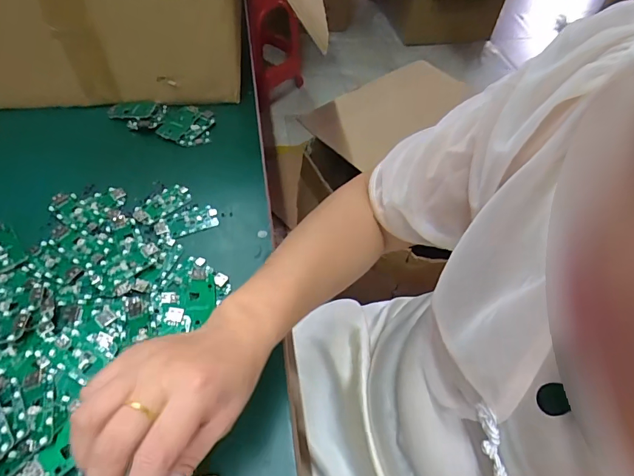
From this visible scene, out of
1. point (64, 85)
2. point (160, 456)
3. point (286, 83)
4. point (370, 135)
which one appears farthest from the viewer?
point (286, 83)

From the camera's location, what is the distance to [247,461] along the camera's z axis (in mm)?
315

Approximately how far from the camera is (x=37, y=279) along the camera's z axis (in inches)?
15.46

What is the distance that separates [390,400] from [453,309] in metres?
0.174

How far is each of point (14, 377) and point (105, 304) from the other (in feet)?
0.274

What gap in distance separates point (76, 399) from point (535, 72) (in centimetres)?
38.9

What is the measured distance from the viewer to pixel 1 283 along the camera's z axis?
0.389m

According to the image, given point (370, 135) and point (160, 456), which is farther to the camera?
point (370, 135)

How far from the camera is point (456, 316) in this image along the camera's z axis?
280 mm

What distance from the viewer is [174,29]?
0.477m

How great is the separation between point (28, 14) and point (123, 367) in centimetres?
42.9

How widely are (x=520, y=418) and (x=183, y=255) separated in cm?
32.0

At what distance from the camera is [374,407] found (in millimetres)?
425

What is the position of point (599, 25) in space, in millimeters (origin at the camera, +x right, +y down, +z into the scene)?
(151, -114, 225)

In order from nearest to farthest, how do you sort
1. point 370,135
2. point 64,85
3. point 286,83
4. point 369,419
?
point 369,419
point 64,85
point 370,135
point 286,83

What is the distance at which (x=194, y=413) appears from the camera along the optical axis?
0.219 meters

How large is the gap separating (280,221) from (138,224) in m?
0.972

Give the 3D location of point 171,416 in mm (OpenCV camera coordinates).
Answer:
(-73, 90, 212)

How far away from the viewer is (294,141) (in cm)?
163.8

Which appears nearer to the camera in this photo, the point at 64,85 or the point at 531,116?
the point at 531,116

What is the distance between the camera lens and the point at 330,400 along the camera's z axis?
19.22 inches

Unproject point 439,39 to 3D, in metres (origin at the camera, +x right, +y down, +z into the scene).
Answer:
(0.634, -1.031, 2.180)
